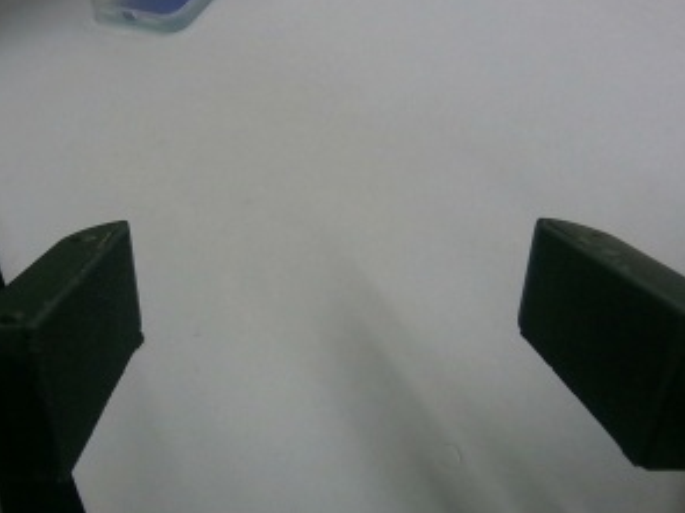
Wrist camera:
(1) how far away is the spot at pixel (x=84, y=133) from the camera in this shot
Use cm. Use a full sentence.
Solution: The spot at pixel (x=84, y=133) sits 24.7 cm from the camera.
(2) How far back from the lens is the spot at pixel (x=375, y=149)? Use cm. Use a full sentence.
Solution: The range from the camera to the spot at pixel (x=375, y=149) is 21.6 cm.
(3) How far is the spot at pixel (x=56, y=230) from where the picture was taken? Use cm. Use a full sentence.
Solution: The estimated depth of the spot at pixel (x=56, y=230) from the camera is 21.3 cm.
(4) Which one is less deep in the scene, the spot at pixel (x=330, y=82) or the spot at pixel (x=481, y=205)? Use a full sentence.
Solution: In the depth comparison of the spot at pixel (x=330, y=82) and the spot at pixel (x=481, y=205), the closer one is the spot at pixel (x=481, y=205).
(5) In the actual world, the spot at pixel (x=481, y=205) is how far from the spot at pixel (x=330, y=82)? Use cm. Use a full sentence.
Solution: As the crow flies, the spot at pixel (x=481, y=205) to the spot at pixel (x=330, y=82) is 10.0 cm.
(6) Which object lies further away from the lens, the spot at pixel (x=309, y=184) or the spot at pixel (x=365, y=430)? Use a full sentence.
Solution: Between the spot at pixel (x=365, y=430) and the spot at pixel (x=309, y=184), the one that lies farther from the camera is the spot at pixel (x=309, y=184).
(7) How far is the spot at pixel (x=365, y=430) away from the spot at pixel (x=375, y=149)? Use cm. Use a full sentence.
Solution: The Euclidean distance from the spot at pixel (x=365, y=430) to the spot at pixel (x=375, y=149) measures 11.6 cm.
